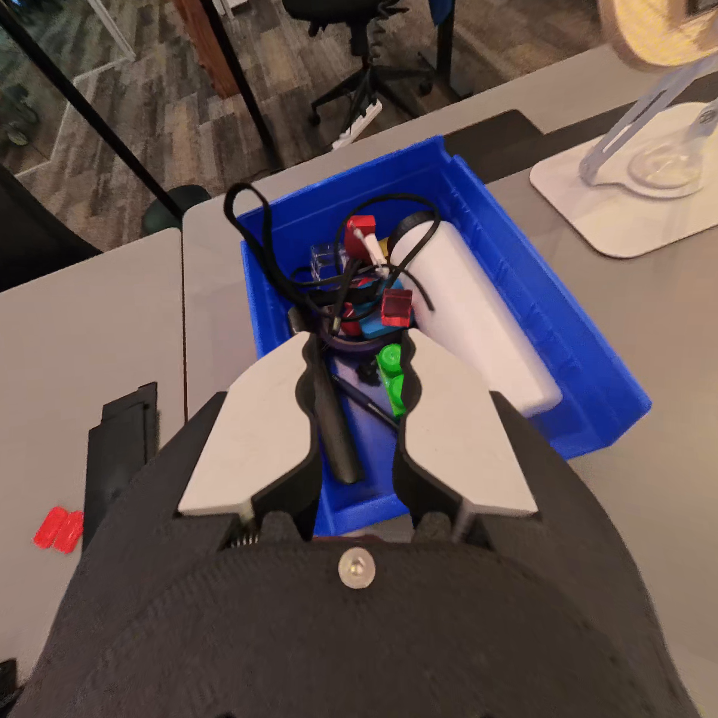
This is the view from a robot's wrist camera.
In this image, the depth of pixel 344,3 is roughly 42.5 inches.
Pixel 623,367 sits 6.8 inches from the camera.
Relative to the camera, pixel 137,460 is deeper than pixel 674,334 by 2.4 inches.
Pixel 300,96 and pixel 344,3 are 37.3 inches apart.
